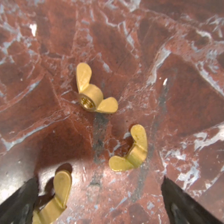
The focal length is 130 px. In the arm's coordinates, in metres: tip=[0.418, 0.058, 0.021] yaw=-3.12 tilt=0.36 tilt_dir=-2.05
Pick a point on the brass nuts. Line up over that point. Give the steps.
Brass nuts: pixel (55, 198)
Going straight down, the gripper lands at: (94, 175)
Gap right in the picture ≈ -0.030 m
Gap up in the picture ≈ -0.006 m
Picture right, in the arm's axes = (cos(yaw), sin(yaw)) = (cos(-3.12), sin(-3.12)) = (-1.000, -0.022)
Picture up, in the arm's axes = (-sin(yaw), cos(yaw)) = (0.022, -1.000)
Move = gap right × picture right + gap up × picture up = -0.030 × (-1.000, -0.022) + (-0.006) × (0.022, -1.000) = (0.030, 0.007) m
New position = tip + move = (0.418, 0.058) + (0.030, 0.007) = (0.448, 0.065) m
Length of the move = √(0.030² + 0.007²) = 0.031 m
Lined up before moving (within 0.02 m)? 0.031 ≥ 0.02, so no
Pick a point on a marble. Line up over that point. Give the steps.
Marble: pixel (195, 97)
Going straight down, the gripper lands at: (94, 175)
Gap right in the picture ≈ 0.091 m
Gap up in the picture ≈ 0.060 m
Picture right, in the arm's axes = (cos(yaw), sin(yaw)) = (cos(-3.12), sin(-3.12)) = (-1.000, -0.022)
Picture up, in the arm's axes = (-sin(yaw), cos(yaw)) = (0.022, -1.000)
Move = gap right × picture right + gap up × picture up = 0.091 × (-1.000, -0.022) + 0.060 × (0.022, -1.000) = (-0.090, -0.062) m
New position = tip + move = (0.418, 0.058) + (-0.090, -0.062) = (0.328, -0.004) m
Length of the move = √((-0.090)² + (-0.062)²) = 0.109 m
Lined up before moving (within 0.02 m)? 0.109 ≥ 0.02, so no
